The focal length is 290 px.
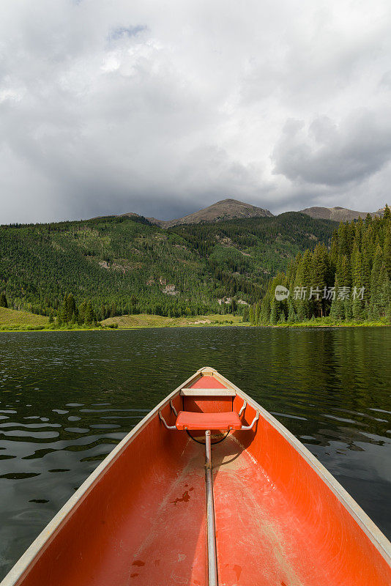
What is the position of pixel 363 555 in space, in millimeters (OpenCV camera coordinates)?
(2091, 3266, 3604)

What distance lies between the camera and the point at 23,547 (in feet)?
17.9

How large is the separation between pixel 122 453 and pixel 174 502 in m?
1.63

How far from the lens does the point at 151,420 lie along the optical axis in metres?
7.39

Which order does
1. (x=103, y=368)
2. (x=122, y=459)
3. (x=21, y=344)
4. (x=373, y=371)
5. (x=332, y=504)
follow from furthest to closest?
1. (x=21, y=344)
2. (x=103, y=368)
3. (x=373, y=371)
4. (x=122, y=459)
5. (x=332, y=504)

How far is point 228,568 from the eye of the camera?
4.26 meters

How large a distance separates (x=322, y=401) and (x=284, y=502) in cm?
1083

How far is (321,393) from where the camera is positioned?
16891 mm

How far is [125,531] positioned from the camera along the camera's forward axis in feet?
16.1

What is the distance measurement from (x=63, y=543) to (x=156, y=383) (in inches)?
688

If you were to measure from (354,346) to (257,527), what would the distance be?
4142cm

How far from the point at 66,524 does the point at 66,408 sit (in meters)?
12.6

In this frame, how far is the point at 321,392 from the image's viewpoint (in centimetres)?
1722

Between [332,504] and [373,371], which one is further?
[373,371]

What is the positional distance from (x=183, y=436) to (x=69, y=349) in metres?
47.6

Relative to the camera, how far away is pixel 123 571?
4.12 metres

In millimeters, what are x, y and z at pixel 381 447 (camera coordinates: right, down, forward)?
(6328, 5234, 9836)

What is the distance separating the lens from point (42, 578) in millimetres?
3080

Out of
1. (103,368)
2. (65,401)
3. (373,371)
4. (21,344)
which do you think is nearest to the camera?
(65,401)

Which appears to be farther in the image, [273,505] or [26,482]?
[26,482]

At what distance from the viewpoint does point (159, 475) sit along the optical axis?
22.8 feet

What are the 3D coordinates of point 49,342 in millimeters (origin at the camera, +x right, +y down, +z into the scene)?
(-35715, 12084, 70812)

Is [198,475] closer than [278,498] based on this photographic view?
No
